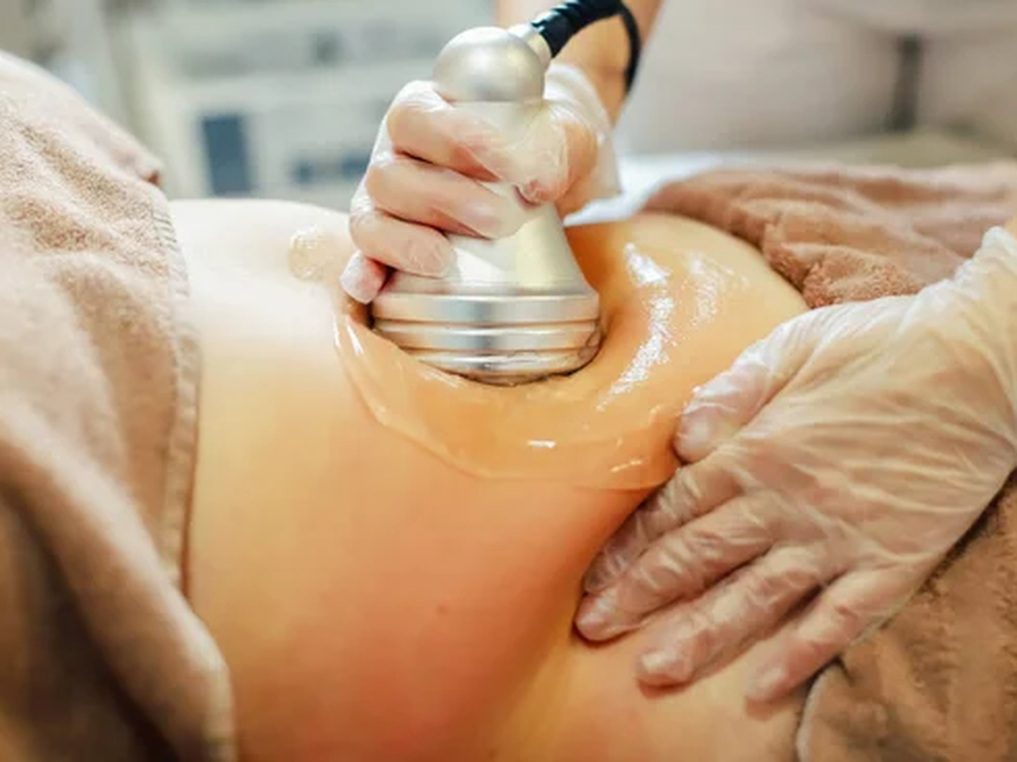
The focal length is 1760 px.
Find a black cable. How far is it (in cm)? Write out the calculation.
Pixel: (587, 17)
Edges: (541, 15), (638, 36)
Size in the image = sqrt((638 - 541)^2 + (36 - 15)^2) = 99 px
True size ≈ 4.1 cm
Depth = focal length * true size / size in the image = 1760 * 4.1 / 99 = 72.9 cm
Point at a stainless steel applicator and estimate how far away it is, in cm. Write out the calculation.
Pixel: (529, 266)
Edges: (483, 382), (533, 21)
Size in the image = sqrt((533 - 483)^2 + (382 - 21)^2) = 364 px
True size ≈ 13.7 cm
Depth = focal length * true size / size in the image = 1760 * 13.7 / 364 = 66.2 cm
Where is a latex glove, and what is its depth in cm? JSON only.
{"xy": [850, 466], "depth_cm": 64.0}
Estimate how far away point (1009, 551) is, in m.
0.632
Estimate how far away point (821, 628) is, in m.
0.632
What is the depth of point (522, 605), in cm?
64.4
